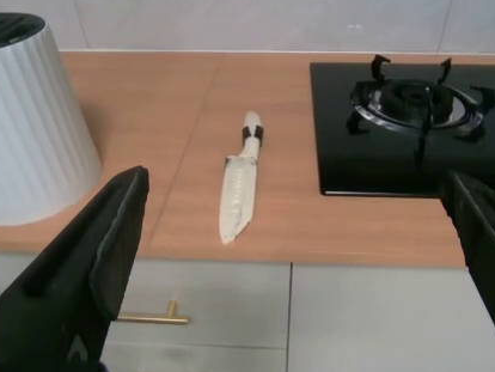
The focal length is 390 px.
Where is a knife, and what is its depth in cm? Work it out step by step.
Position in the image: (239, 182)
Opposite edges: (223, 175), (255, 179)
Size in the image = √((255 − 223)² + (179 − 175)²) = 32 px
True size ≈ 4.3 cm
Depth = focal length × true size ÷ size in the image = 390 × 4.3 ÷ 32 = 52.4 cm
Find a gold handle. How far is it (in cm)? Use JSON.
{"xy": [165, 319], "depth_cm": 54.3}
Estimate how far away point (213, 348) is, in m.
0.645
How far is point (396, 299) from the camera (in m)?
0.506
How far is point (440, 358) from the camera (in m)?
0.625
